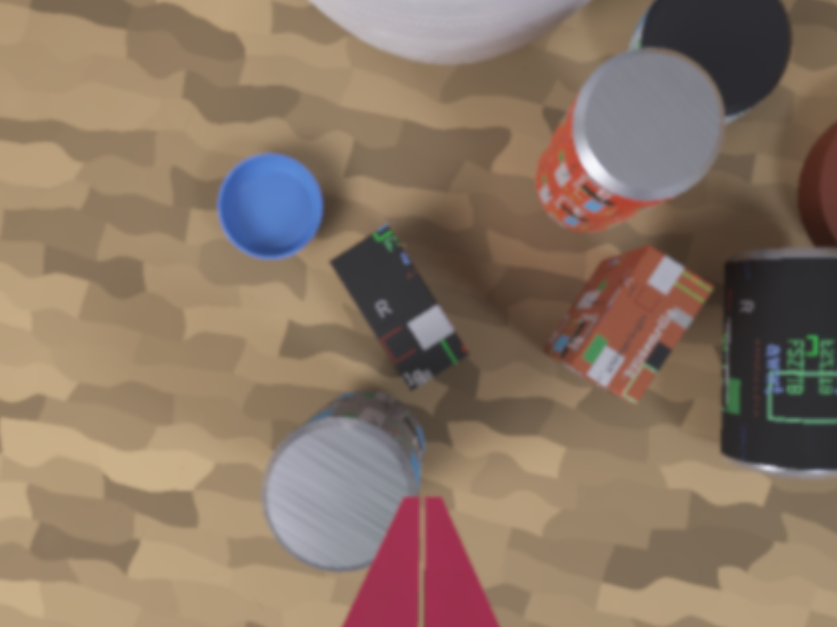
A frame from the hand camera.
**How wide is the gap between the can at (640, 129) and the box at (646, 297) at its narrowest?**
around 1.7 cm

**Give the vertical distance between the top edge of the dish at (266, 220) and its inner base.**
around 1.2 cm

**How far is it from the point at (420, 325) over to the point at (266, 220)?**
around 12.2 cm

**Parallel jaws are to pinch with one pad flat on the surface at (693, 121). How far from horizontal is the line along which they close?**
around 90 degrees

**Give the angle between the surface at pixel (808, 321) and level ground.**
around 11 degrees

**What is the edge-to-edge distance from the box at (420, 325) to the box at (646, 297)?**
around 4.7 cm

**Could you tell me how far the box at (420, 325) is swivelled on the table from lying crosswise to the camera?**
around 58 degrees

